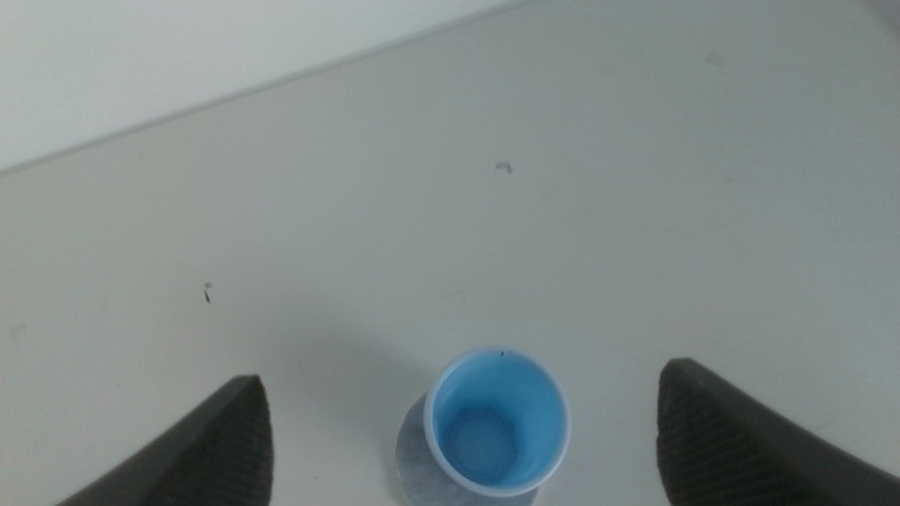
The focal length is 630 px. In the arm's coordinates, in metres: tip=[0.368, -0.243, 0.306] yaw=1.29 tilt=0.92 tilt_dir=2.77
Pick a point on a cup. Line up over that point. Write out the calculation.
Cup: at (499, 422)
Going straight down, the gripper lands: below the image
Offset right in the image ~ 0.048 m
Offset up in the image ~ 0.071 m
Image right, in the arm's axes = (cos(yaw), sin(yaw)) = (cos(1.29), sin(1.29)) = (0.277, 0.961)
Image up, in the arm's axes = (-sin(yaw), cos(yaw)) = (-0.961, 0.277)
Move = offset right * image right + offset up * image up = 0.048 * (0.277, 0.961) + 0.071 * (-0.961, 0.277) = (-0.055, 0.066) m
New position = tip + move = (0.368, -0.243) + (-0.055, 0.066) = (0.313, -0.177) m
Distance to move = sqrt((-0.055)**2 + 0.066**2) = 0.086 m
Lined up before moving (within 0.02 m)? 0.086 >= 0.02, so no
